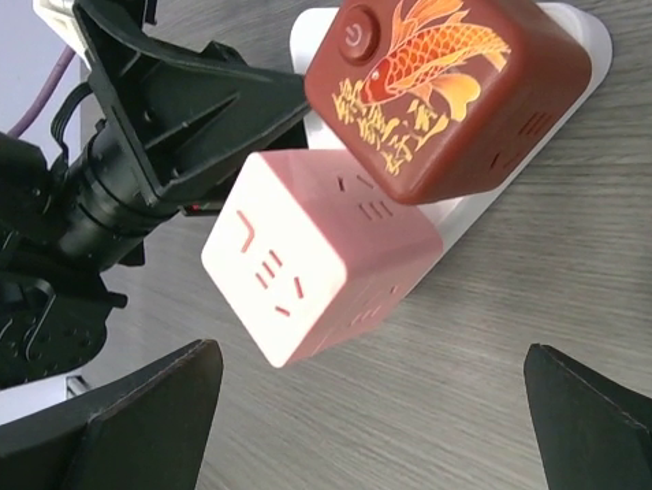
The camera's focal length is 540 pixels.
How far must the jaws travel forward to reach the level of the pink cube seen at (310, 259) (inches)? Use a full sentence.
Along the gripper's pointing direction, the pink cube seen at (310, 259) lies ahead of the fingertips by 1.5 inches.
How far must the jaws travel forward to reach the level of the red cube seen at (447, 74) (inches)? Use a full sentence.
Along the gripper's pointing direction, the red cube seen at (447, 74) lies ahead of the fingertips by 1.7 inches.
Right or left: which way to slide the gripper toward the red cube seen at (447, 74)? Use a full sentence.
For alignment with the red cube seen at (447, 74), the direction of travel is right.
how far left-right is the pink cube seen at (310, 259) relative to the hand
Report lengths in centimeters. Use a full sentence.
The sideways correction needed to align the end effector with the pink cube seen at (310, 259) is 2.0 centimeters left.
